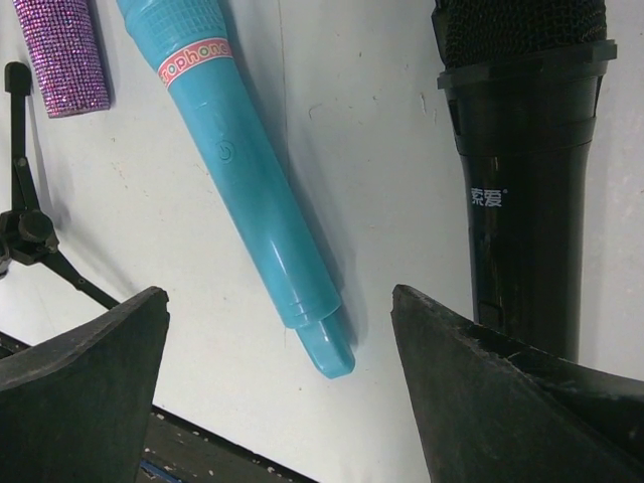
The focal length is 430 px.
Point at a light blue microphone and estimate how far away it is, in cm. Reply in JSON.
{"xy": [175, 27], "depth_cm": 18.9}
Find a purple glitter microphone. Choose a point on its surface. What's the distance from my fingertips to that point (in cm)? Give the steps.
Where the fingertips would meet: at (279, 293), depth ≈ 14.9 cm
Purple glitter microphone: at (56, 25), depth ≈ 24.2 cm
Ahead = object depth - fingertip depth = 24.2 - 14.9 = 9.3 cm
Right of the fingertips ≈ -12.6 cm
Down from the fingertips ≈ -14.0 cm
Distance = √(ahead² + right² + down²) = √(9.3² + (-12.6)² + (-14.0)²) = 21.0 cm
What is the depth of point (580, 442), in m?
0.057
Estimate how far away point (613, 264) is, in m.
0.165
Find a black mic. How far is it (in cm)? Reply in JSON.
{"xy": [527, 50], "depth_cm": 12.2}
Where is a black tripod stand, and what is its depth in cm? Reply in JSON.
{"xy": [24, 242], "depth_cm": 31.0}
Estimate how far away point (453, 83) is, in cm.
13.8
